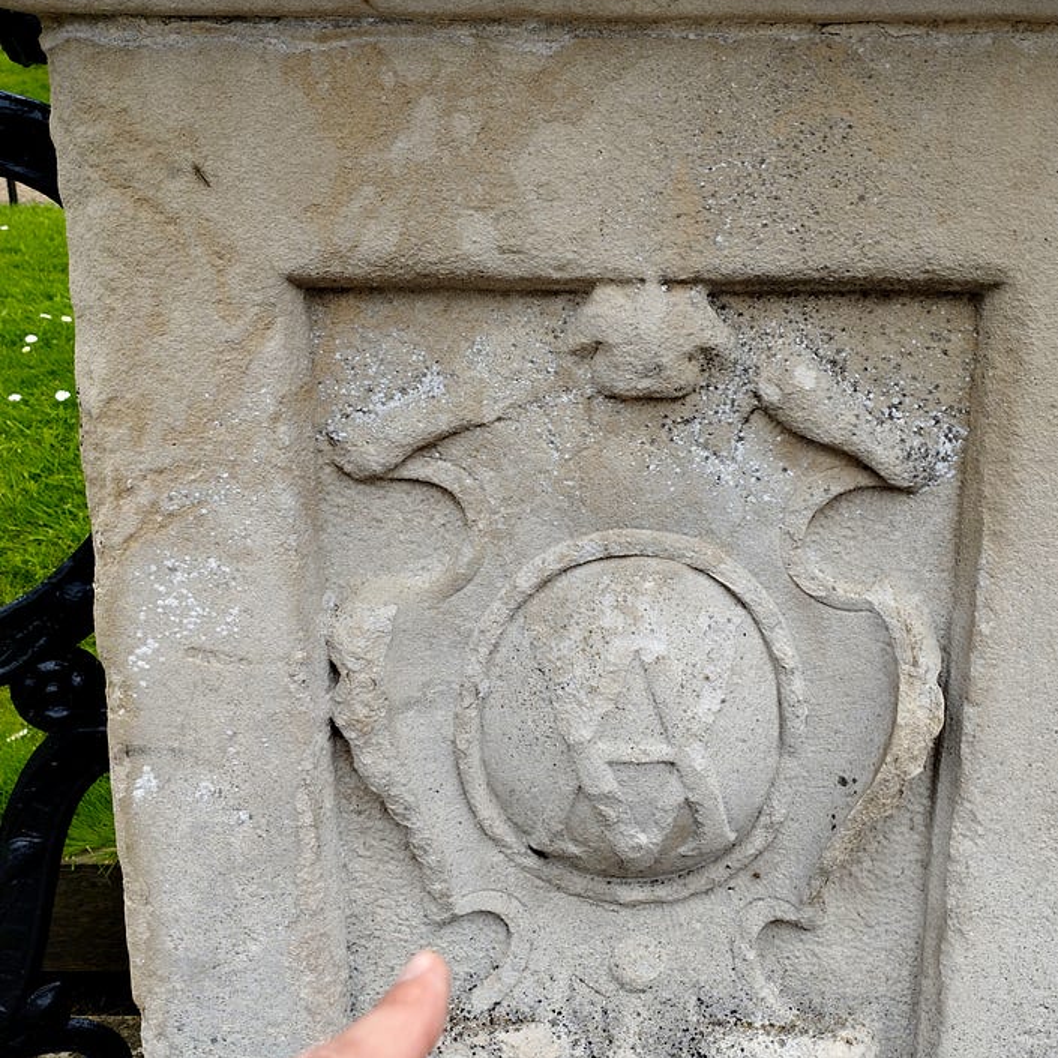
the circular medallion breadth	14.0 centimeters
